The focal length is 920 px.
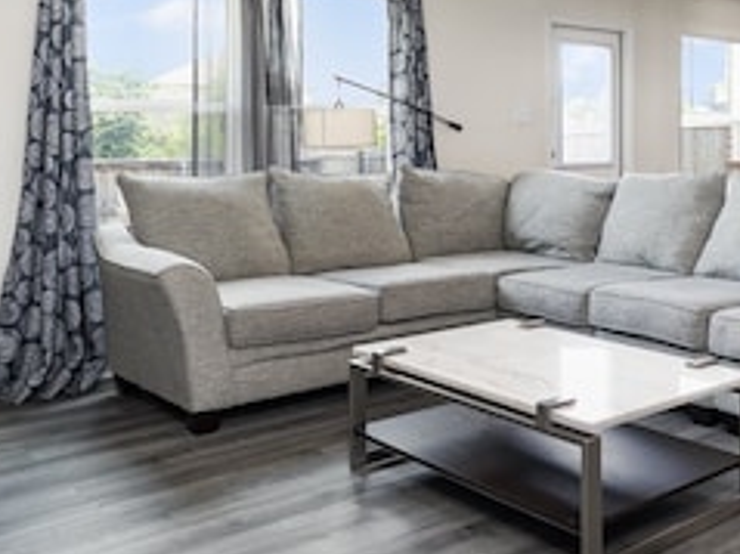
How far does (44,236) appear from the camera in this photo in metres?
4.78

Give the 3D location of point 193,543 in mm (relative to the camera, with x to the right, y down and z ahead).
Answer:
(-472, 755, 3031)

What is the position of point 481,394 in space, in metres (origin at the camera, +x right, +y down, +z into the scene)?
(0.35, 0.35, 2.86)

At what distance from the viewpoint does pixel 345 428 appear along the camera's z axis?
4.00 meters

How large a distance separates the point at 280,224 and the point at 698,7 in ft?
14.8

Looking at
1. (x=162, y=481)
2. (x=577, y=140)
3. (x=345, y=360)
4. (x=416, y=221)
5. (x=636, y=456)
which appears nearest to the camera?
(x=636, y=456)

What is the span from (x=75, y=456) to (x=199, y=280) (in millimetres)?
758

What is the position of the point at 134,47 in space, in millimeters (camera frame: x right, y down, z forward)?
(-1176, -1210, 5108)

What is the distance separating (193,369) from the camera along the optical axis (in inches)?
157

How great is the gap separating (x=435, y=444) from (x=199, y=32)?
2.89 meters

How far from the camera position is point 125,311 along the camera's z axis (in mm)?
4452

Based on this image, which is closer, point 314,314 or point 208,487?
point 208,487

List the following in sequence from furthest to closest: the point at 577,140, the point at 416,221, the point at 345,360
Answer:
1. the point at 577,140
2. the point at 416,221
3. the point at 345,360

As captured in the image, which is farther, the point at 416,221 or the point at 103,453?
the point at 416,221

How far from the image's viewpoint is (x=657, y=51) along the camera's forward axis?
7.12 metres

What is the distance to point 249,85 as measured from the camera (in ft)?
17.1

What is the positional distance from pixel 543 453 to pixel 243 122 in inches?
112

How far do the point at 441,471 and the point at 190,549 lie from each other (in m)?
0.74

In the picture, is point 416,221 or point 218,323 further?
point 416,221

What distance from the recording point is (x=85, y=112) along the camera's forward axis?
4.79m

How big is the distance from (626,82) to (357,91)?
2449 mm

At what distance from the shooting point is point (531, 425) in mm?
2689

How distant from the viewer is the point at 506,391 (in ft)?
9.28
